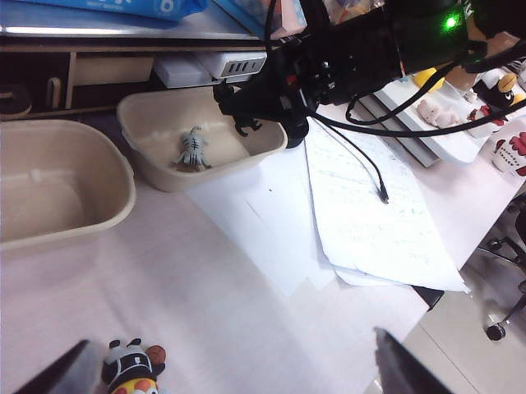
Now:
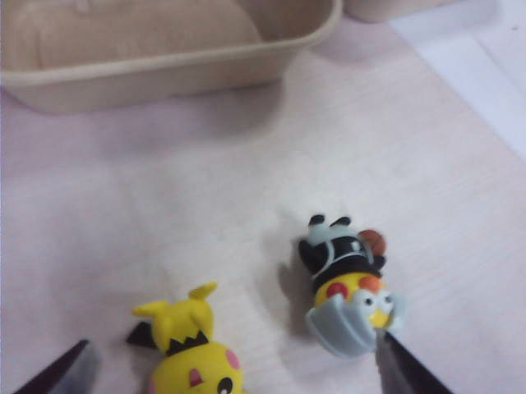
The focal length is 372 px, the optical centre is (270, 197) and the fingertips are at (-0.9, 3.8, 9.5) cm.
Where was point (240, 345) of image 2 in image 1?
out of view
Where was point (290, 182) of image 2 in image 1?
[99, 316]
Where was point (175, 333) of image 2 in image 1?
out of view
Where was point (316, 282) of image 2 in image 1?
[110, 389]
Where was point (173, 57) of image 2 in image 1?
[5, 244]
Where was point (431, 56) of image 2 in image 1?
[213, 212]
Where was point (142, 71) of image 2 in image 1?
out of view
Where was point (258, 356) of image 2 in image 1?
out of view
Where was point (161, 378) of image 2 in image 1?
out of view
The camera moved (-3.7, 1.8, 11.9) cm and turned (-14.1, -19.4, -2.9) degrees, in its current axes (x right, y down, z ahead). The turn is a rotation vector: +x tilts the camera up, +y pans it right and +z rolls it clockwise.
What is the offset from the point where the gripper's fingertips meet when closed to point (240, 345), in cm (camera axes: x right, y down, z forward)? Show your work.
Same point in image 1: out of view, so can't triangulate
Estimated depth ≈ 16.1 cm
Right of the camera = (x − centre x) × depth / focal length = (240 − 270) × 16.1 / 372 = -1.3 cm
Down from the camera = (y − centre y) × depth / focal length = (345 − 197) × 16.1 / 372 = 6.4 cm
From the fingertips = (right, down, depth) − fingertips = (-1.3, 6.4, 16.1) − (-0.9, 3.8, 9.5) = (-0.4, 2.6, 6.6) cm
Would the fingertips close on that exact spot? no
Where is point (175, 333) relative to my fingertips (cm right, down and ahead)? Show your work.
Same point in image 1: out of view, so can't triangulate
Estimated depth ≈ 13.6 cm
Right of the camera = (x − centre x) × depth / focal length = (175 − 270) × 13.6 / 372 = -3.5 cm
Down from the camera = (y − centre y) × depth / focal length = (333 − 197) × 13.6 / 372 = 5.0 cm
From the fingertips = (right, down, depth) − fingertips = (-3.5, 5.0, 13.6) − (-0.9, 3.8, 9.5) = (-2.6, 1.2, 4.1) cm
Would the fingertips close on that exact spot? no
